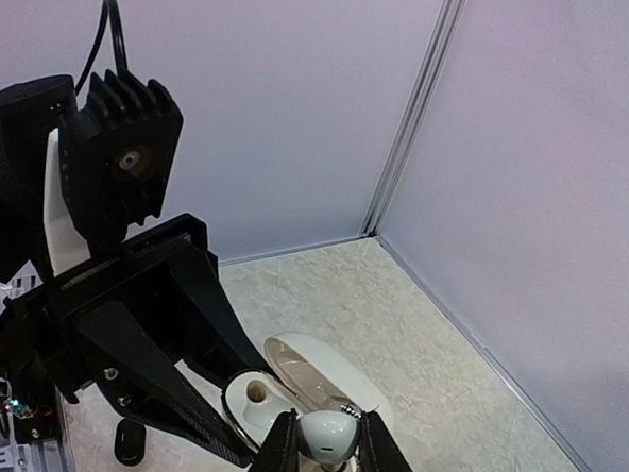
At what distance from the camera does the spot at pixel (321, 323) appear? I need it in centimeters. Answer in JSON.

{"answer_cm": 62.4}

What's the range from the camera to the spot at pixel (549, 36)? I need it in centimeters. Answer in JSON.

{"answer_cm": 45.8}

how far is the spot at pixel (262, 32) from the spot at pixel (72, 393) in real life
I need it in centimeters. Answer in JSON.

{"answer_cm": 52.5}

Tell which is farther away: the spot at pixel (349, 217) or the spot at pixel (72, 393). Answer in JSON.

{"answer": "spot at pixel (349, 217)"}

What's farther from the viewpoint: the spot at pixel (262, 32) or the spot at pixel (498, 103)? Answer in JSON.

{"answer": "spot at pixel (498, 103)"}

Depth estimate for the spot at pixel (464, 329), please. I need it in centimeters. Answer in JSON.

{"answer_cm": 69.3}

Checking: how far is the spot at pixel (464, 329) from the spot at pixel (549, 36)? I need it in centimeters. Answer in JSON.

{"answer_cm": 58.8}

